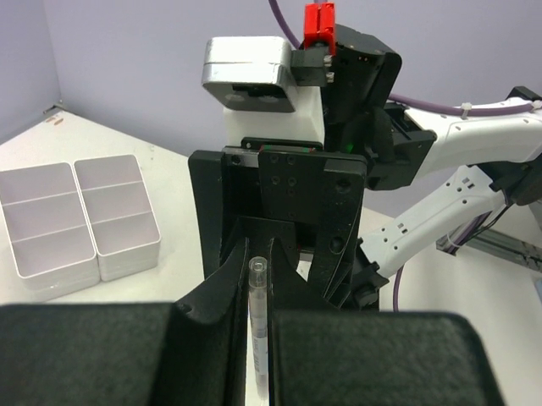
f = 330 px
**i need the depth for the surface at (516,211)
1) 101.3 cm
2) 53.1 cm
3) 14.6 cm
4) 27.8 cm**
1

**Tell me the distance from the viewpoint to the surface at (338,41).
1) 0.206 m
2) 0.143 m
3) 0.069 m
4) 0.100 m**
1

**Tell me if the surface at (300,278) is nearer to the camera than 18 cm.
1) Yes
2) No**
1

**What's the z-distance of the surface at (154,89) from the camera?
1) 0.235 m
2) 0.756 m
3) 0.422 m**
2

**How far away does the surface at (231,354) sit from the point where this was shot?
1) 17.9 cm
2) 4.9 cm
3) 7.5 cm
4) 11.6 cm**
3

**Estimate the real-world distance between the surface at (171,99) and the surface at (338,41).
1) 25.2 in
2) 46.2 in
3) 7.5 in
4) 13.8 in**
1

